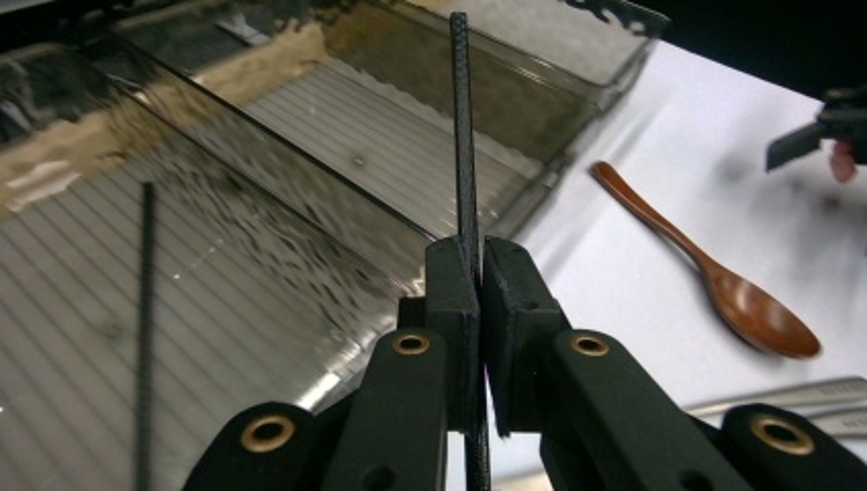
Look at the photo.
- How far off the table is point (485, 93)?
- 4.3 cm
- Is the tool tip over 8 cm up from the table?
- yes
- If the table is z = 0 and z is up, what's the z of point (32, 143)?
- 3.1 cm
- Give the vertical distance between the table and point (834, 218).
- 0.0 cm
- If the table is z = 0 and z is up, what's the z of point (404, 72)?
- 2.7 cm
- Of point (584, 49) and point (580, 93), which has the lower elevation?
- point (584, 49)
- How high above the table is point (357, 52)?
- 2.3 cm
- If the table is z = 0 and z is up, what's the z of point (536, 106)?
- 5.1 cm
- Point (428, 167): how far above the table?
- 0.0 cm
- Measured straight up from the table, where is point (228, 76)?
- 2.1 cm
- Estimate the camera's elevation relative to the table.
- 21.7 cm
